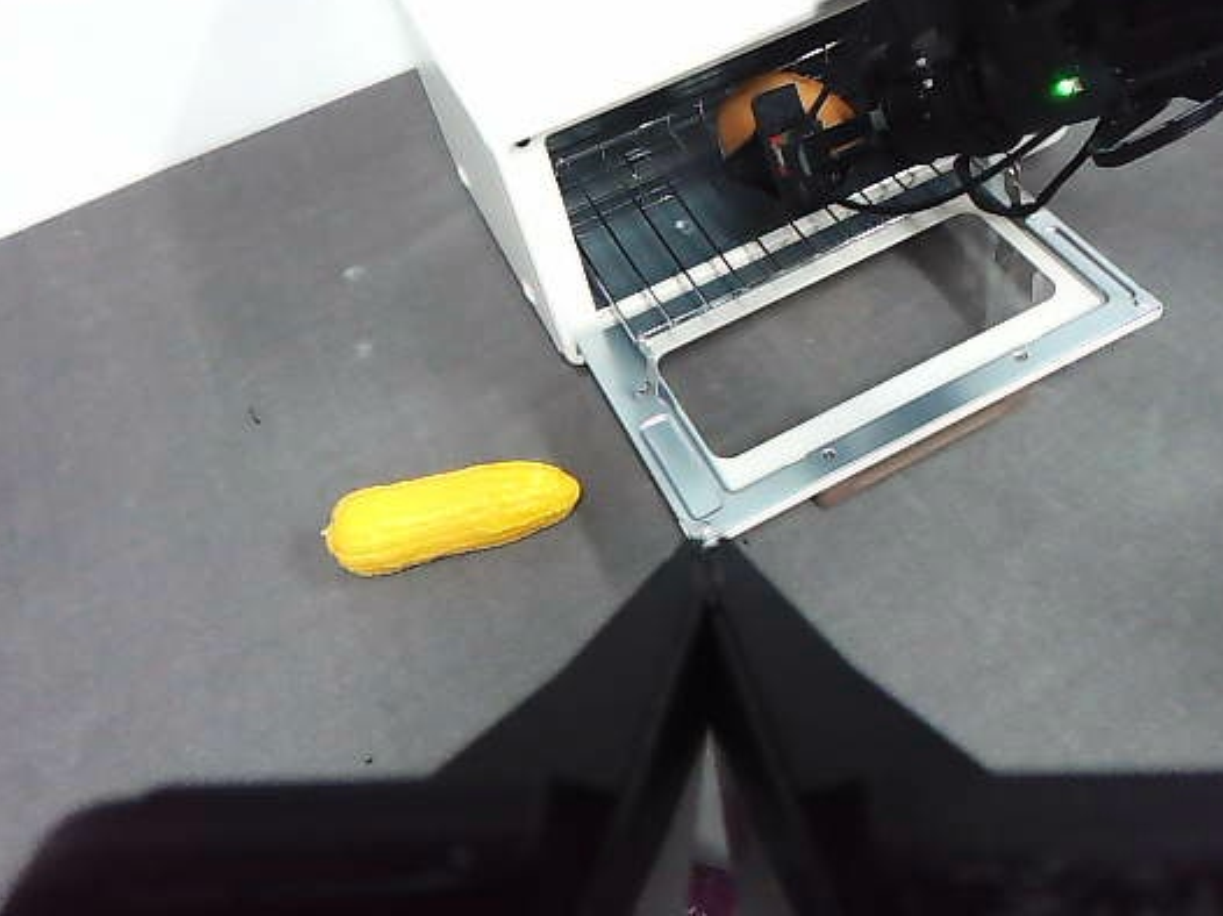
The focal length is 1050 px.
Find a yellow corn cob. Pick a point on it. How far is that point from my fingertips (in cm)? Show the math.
Where the fingertips would meet: pixel (713, 613), depth ~ 12.3 cm
Yellow corn cob: pixel (396, 526), depth ~ 55.9 cm
Forward = object depth - fingertip depth = 55.9 - 12.3 = 43.6 cm
Right of the fingertips ~ -16.4 cm
Down from the fingertips ~ 5.9 cm
Total distance = sqrt(forward**2 + right**2 + down**2) = sqrt(43.6**2 + (-16.4)**2 + 5.9**2) = 47.0 cm
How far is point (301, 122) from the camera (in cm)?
83.9
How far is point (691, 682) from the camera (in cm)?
10.4
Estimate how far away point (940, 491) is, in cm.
58.1
